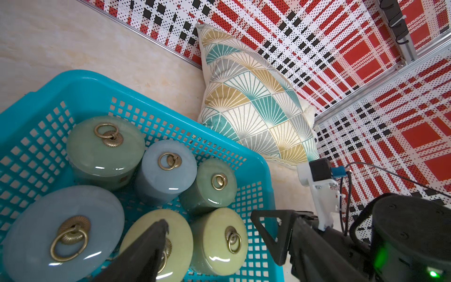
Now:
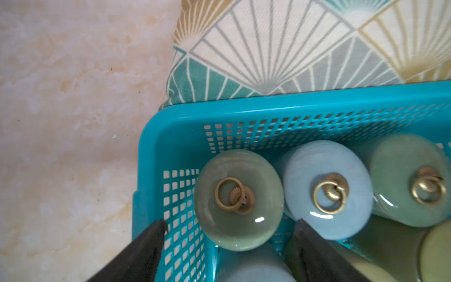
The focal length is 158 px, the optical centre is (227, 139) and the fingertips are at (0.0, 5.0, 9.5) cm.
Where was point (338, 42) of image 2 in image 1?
[264, 130]
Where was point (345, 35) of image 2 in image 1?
[265, 129]
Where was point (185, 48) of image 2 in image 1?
[219, 110]
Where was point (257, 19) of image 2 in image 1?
[245, 113]
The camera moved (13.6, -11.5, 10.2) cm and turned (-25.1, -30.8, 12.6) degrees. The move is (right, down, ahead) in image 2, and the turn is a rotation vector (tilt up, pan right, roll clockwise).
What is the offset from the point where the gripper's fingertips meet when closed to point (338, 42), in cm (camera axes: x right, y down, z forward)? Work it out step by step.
Match in image 1: (264, 130)
Lens distortion: small
Without the rotation = (264, 130) rotated by (25.1, 30.8, -12.6) degrees = (385, 5)
Shift in x = 385 - 338 = 47 px
Pixels from centre = 385 - 227 = 158 px
Depth = (focal length × move right - pixels from centre × move ahead) / shift = (158 × 13.6 - 158 × 10.2) / 47 = (2148.8 - 1611.6) / 47 = 537.2 / 47 = 11.4 cm
Right of the camera ≈ 8.0 cm
Down from the camera ≈ -6.5 cm
From the fingertips = (right, down, depth) - fingertips = (8.0, -6.5, 11.4) - (0.0, 5.0, 9.5) = (8.0, -11.5, 1.9) cm
Between the fingers? no
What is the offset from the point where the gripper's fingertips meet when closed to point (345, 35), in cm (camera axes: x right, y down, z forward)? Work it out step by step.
Match in image 1: (265, 129)
Lens distortion: small
Without the rotation = (265, 129) rotated by (25.1, 30.8, -12.6) degrees = (387, 3)
Shift in x = 387 - 345 = 42 px
Pixels from centre = 387 - 227 = 160 px
Depth = (focal length × move right - pixels from centre × move ahead) / shift = (158 × 13.6 - 160 × 10.2) / 42 = (2148.8 - 1632) / 42 = 516.8 / 42 = 12.3 cm
Right of the camera ≈ 9.2 cm
Down from the camera ≈ -7.5 cm
From the fingertips = (right, down, depth) - fingertips = (9.2, -7.5, 12.3) - (0.0, 5.0, 9.5) = (9.2, -12.5, 2.8) cm
Between the fingers? no
